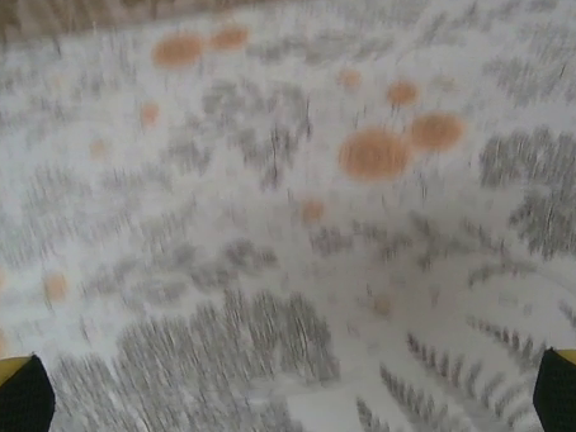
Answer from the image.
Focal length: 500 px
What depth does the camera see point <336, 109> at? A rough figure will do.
Approx. 32 cm
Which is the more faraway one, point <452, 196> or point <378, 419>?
Point <452, 196>
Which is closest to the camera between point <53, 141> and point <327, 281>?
Point <327, 281>
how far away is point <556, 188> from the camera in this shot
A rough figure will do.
Approx. 27 cm
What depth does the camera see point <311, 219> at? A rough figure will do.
Approx. 27 cm
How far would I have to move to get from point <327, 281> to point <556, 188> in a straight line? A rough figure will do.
Approx. 14 cm
